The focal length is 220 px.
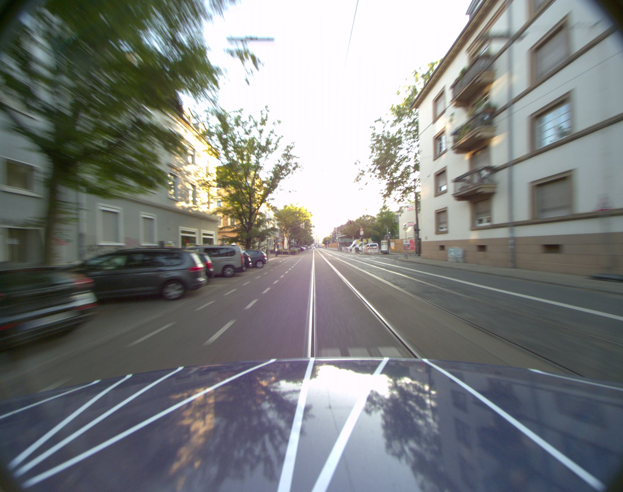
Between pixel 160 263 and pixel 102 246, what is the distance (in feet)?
23.6

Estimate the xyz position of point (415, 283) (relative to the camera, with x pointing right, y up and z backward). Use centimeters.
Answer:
(441, -150, -941)

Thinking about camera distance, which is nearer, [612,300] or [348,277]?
[612,300]

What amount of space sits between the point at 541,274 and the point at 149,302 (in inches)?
628

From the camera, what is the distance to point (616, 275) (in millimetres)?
7594

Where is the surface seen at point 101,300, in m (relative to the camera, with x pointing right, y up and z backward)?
(-5.87, -1.44, -6.09)

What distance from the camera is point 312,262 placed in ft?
75.0

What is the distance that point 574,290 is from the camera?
714 centimetres

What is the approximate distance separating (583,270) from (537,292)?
11.5ft

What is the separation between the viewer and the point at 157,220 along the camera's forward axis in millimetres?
14965

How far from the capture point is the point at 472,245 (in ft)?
47.4

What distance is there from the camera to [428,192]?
1980cm

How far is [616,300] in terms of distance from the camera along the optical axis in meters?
5.97

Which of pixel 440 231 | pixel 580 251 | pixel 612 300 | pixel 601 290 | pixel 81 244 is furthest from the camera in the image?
pixel 440 231

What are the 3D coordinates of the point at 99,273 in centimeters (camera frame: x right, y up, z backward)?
(-617, -73, -634)

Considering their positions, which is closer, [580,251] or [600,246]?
[600,246]

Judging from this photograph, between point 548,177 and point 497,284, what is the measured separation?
563 centimetres

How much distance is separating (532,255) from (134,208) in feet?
70.6

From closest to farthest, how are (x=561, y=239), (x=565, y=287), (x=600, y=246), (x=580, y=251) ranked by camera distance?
(x=565, y=287) → (x=600, y=246) → (x=580, y=251) → (x=561, y=239)

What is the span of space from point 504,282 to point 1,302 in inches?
534

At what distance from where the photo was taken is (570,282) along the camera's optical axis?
26.4ft

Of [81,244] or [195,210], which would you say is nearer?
[81,244]

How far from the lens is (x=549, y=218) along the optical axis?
32.4 ft
